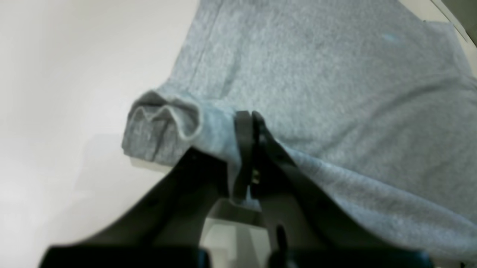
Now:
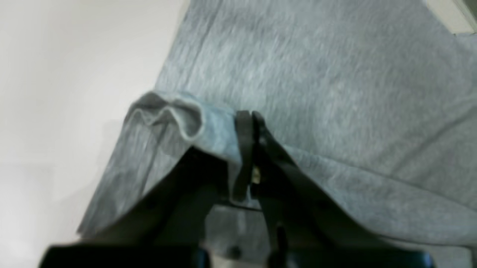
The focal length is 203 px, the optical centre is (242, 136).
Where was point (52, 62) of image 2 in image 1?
[113, 16]
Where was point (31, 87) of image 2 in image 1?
[100, 30]
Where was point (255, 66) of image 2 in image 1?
[255, 30]
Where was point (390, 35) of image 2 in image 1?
[362, 18]
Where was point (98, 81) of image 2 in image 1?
[144, 31]
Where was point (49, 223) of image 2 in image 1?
[114, 119]
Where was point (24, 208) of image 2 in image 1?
[97, 107]
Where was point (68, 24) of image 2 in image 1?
out of view
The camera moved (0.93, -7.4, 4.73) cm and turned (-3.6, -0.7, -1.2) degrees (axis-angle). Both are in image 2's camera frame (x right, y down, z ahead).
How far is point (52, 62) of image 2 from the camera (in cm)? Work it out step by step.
Match in image 1: (113, 16)
Lens distortion: small
Without the rotation = (113, 16) rotated by (3.6, 0.7, 1.2) degrees = (114, -4)
Disparity in y = -4 - 62 = -66 px
Pixels from centre = -4 - 136 = -140 px
Depth = (focal length * move down - pixels from centre * move ahead) / disparity = (203 * (-7.4) - (-140) * 4.73) / (-66) = (-1502.2 - (-662.2)) / (-66) = -840 / (-66) = 12.7 cm
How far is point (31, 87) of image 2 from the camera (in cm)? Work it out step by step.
Match in image 1: (100, 30)
Lens distortion: too large to triangulate
Depth by eye ≈ 12.0 cm
